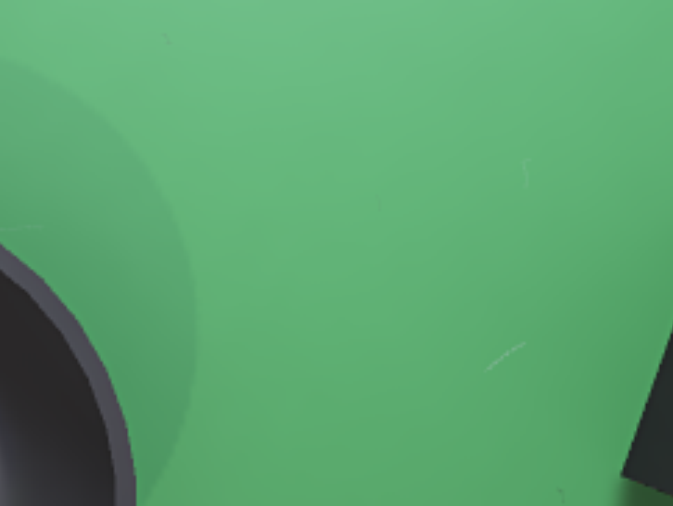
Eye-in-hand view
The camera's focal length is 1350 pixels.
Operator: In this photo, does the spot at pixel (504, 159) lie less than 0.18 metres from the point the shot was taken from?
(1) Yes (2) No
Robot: 2
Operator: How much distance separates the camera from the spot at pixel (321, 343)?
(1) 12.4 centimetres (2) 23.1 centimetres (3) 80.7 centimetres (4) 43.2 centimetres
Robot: 2
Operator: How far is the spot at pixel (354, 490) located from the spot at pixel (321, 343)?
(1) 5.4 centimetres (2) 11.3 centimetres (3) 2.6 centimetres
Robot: 3
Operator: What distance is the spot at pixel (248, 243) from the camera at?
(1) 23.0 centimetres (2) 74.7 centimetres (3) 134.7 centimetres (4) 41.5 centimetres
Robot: 1
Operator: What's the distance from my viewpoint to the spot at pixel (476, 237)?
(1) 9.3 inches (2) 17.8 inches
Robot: 1
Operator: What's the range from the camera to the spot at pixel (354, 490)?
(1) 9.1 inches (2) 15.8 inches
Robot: 1
